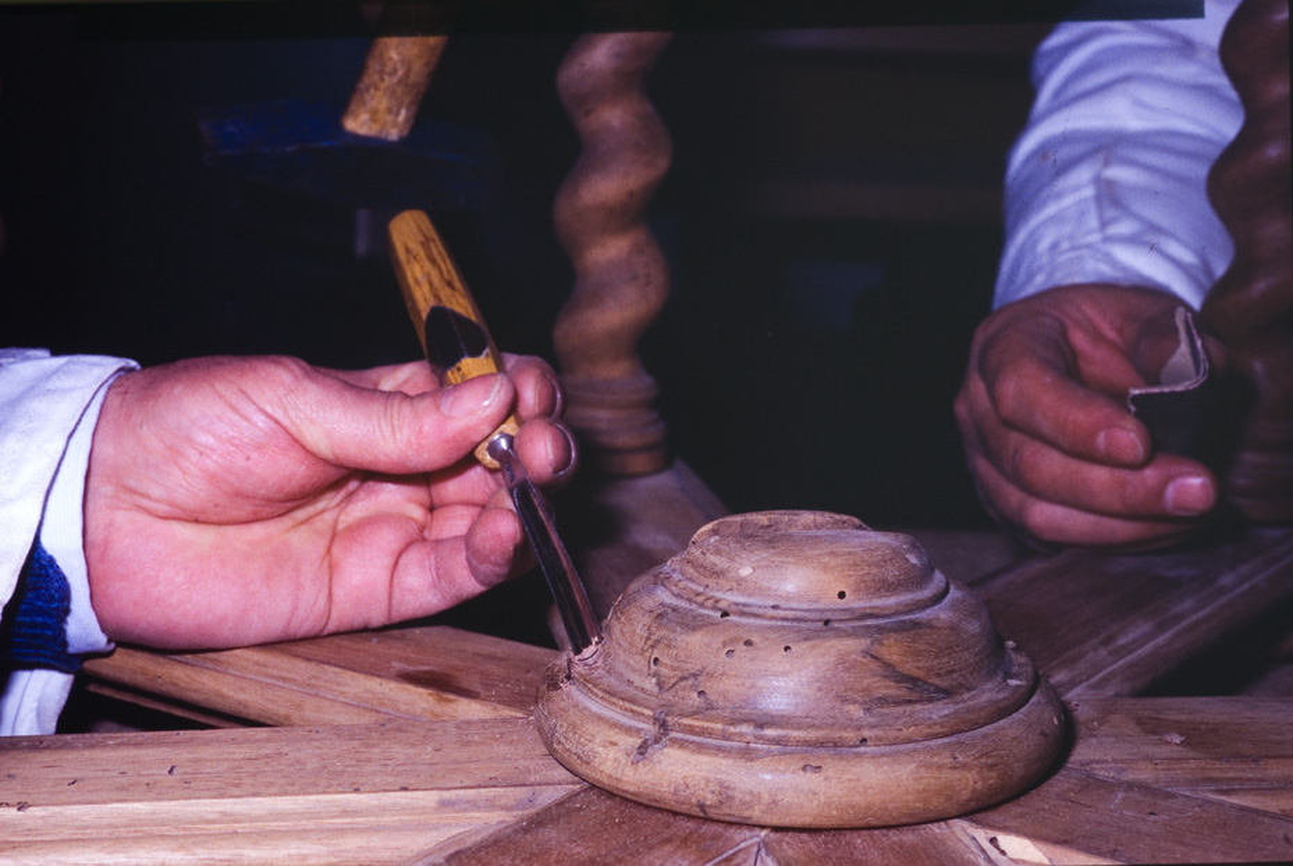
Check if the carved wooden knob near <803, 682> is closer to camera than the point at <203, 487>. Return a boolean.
true
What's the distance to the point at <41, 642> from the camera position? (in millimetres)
roughly 626 millimetres
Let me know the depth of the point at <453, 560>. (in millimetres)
roughly 669 millimetres
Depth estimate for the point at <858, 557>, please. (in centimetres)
roughly 49.5 centimetres
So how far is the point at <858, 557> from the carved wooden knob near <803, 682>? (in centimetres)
roughly 5.0 centimetres
